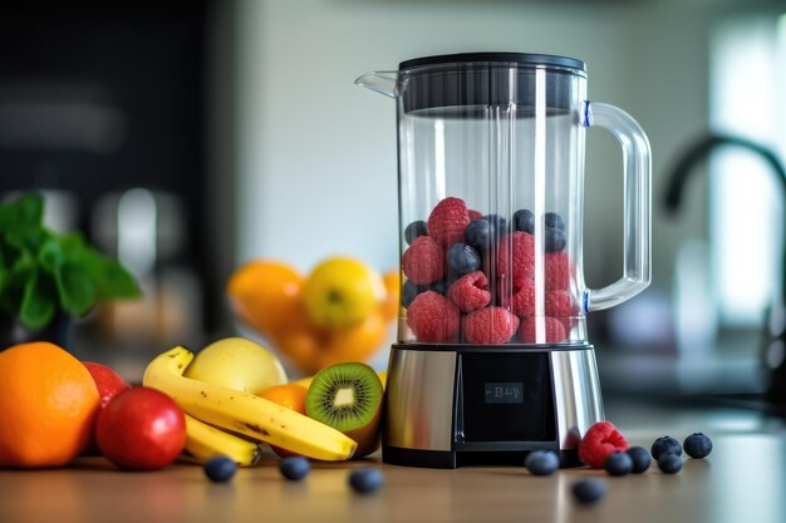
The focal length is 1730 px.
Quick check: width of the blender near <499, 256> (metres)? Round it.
0.2 metres
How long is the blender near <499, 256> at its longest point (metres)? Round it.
0.3 metres
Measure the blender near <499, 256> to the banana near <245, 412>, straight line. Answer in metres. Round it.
0.2 metres
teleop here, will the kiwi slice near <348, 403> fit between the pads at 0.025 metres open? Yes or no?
No
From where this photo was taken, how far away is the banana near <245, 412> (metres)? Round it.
1.2 metres
